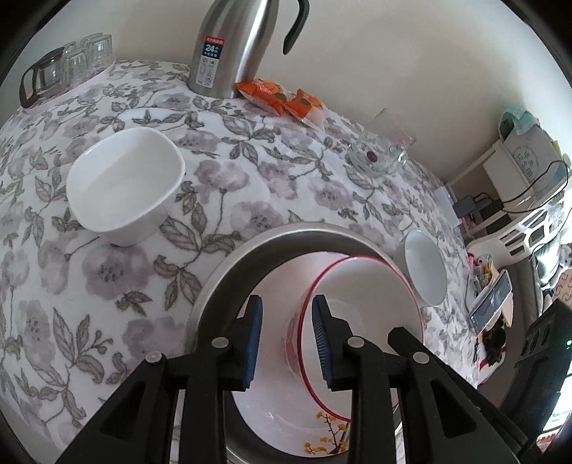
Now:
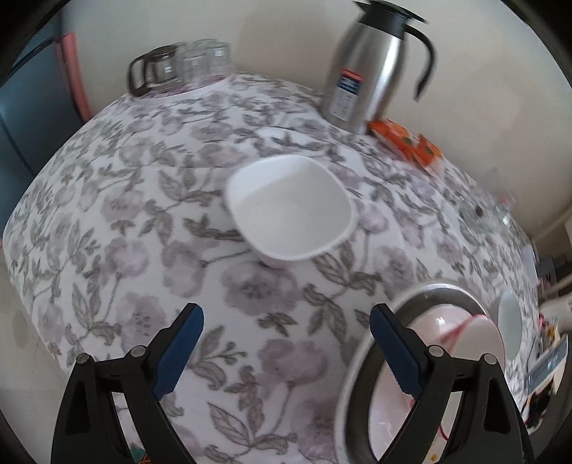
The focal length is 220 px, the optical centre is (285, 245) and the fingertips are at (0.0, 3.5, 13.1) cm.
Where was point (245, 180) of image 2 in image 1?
[84, 167]
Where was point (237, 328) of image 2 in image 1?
[100, 315]
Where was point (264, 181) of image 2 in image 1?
[107, 161]
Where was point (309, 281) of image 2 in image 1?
[159, 252]
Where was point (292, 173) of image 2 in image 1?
[132, 148]
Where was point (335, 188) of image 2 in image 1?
[169, 152]
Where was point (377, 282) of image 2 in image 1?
[236, 241]
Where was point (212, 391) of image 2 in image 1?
[97, 384]
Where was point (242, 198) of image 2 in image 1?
[86, 186]
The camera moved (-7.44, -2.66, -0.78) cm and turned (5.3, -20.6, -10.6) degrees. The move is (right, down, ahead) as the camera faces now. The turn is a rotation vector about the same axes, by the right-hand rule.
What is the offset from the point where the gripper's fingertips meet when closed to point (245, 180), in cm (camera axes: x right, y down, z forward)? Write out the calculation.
In image 1: (84, 167)
Lens distortion: too large to triangulate
Depth by eye ≈ 20.6 cm
Right of the camera ≈ -3.9 cm
Down from the camera ≈ -6.3 cm
Offset = (right, down, depth) − fingertips = (-3.9, -6.3, 20.6) − (0.0, 3.5, 13.1) = (-3.9, -9.8, 7.5) cm
Between the fingers? no
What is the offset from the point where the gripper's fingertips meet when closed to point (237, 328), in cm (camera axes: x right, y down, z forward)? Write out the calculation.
In image 1: (100, 315)
Lens distortion: too large to triangulate
Depth by eye ≈ 19.4 cm
Right of the camera ≈ -4.5 cm
Down from the camera ≈ 7.8 cm
Offset = (right, down, depth) − fingertips = (-4.5, 7.8, 19.4) − (0.0, 3.5, 13.1) = (-4.5, 4.3, 6.3) cm
Between the fingers? no
